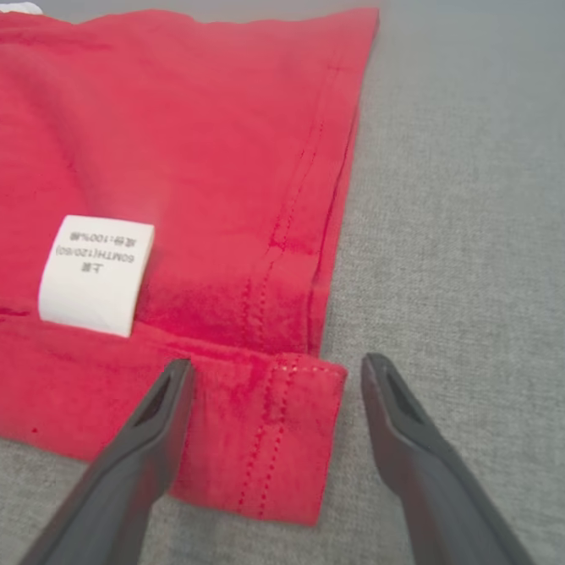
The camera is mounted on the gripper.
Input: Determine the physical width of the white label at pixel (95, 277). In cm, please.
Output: Something like 2.7 cm.
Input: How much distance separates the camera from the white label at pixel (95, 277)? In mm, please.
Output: The depth is 109 mm.
